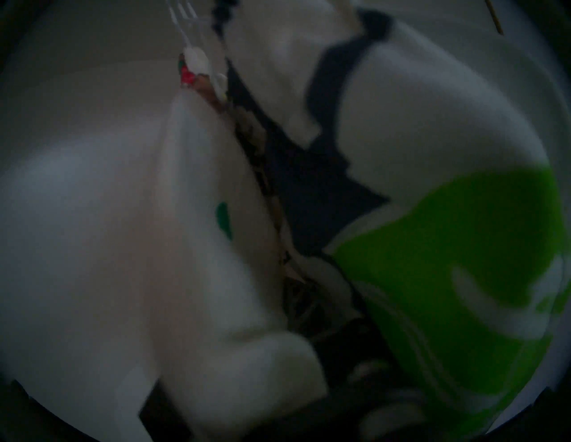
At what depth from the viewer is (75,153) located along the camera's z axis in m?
0.277

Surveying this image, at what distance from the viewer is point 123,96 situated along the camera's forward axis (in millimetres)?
331

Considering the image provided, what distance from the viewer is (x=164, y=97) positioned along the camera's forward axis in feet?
1.284
